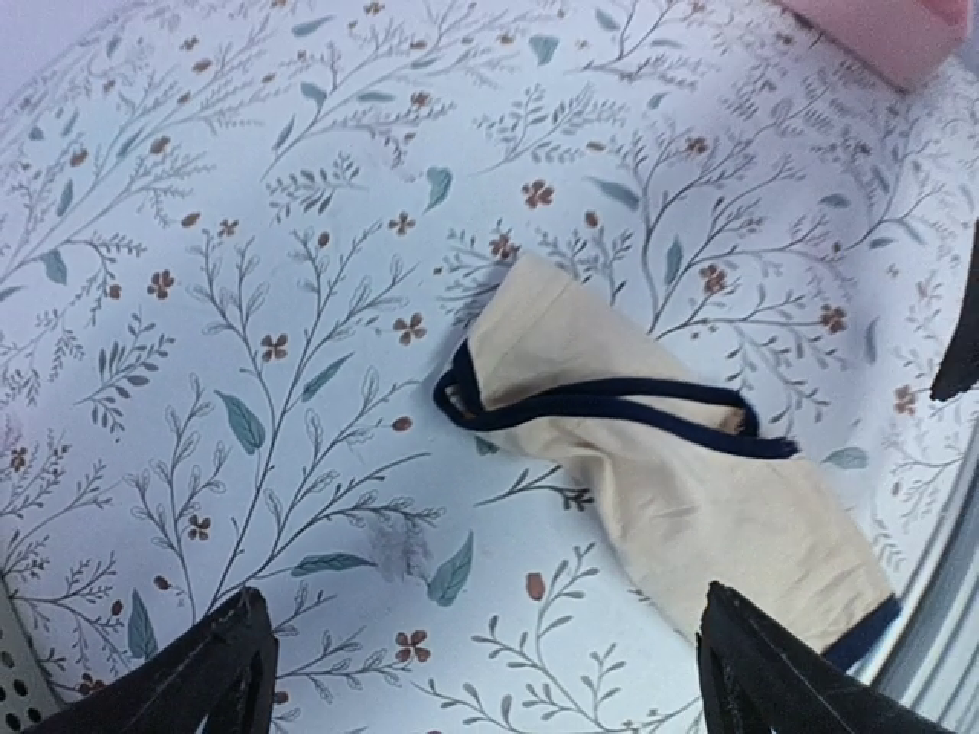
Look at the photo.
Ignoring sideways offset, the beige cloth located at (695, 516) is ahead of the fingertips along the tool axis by 0.067 m.
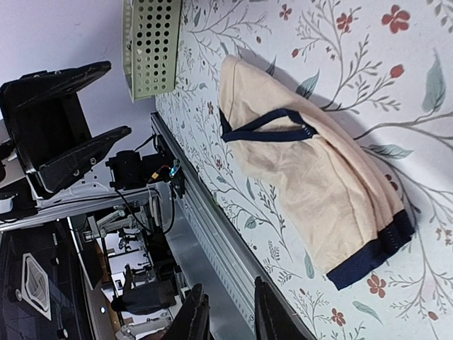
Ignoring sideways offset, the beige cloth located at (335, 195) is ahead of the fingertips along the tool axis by 0.054 m.
